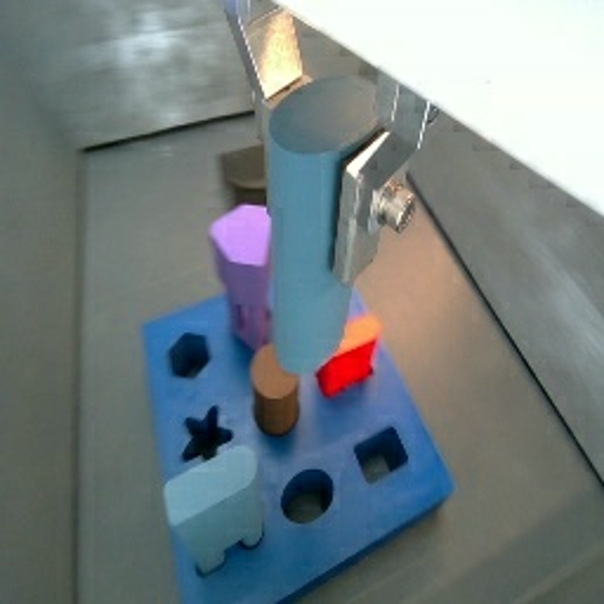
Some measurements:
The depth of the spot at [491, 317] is 0.47 m.
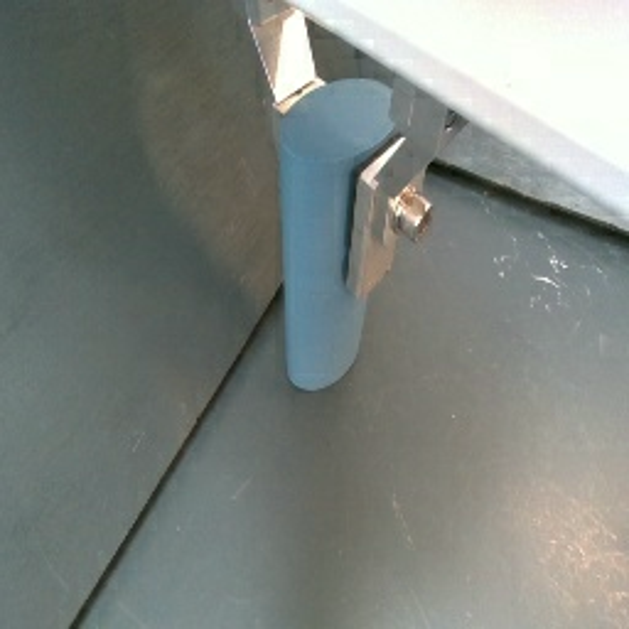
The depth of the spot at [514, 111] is 0.07 m.
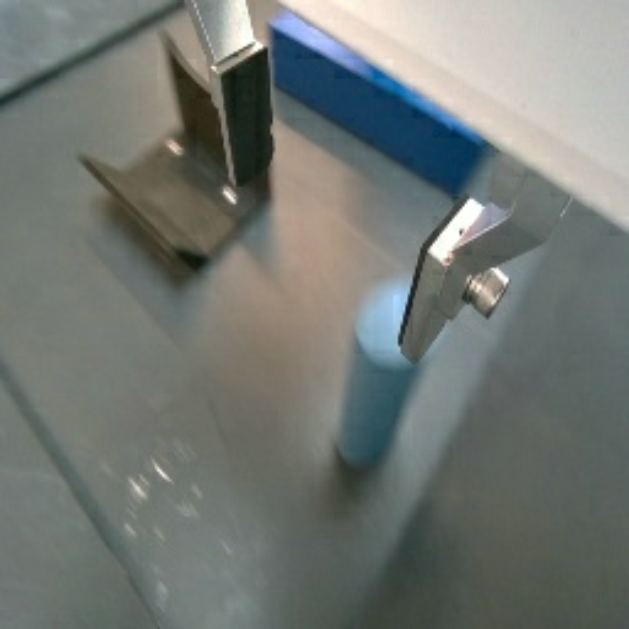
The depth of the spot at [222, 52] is 0.12 m.
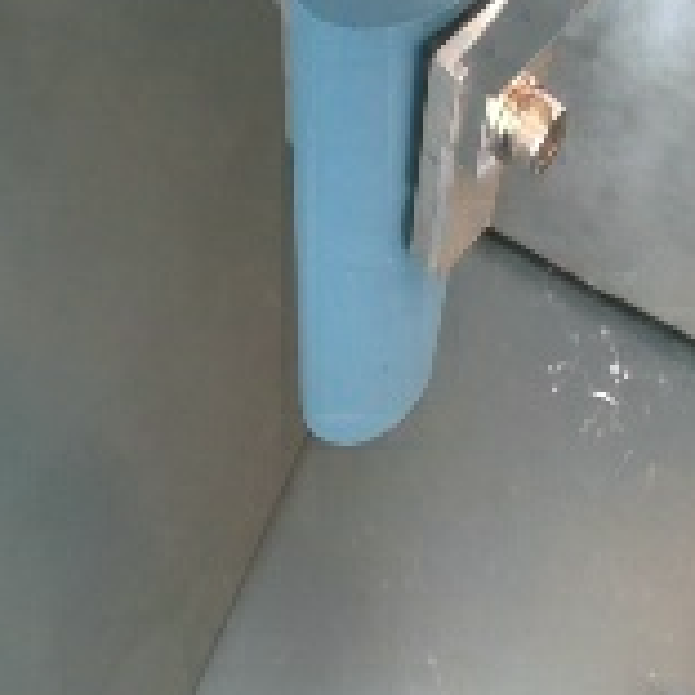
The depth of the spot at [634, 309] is 0.39 m.
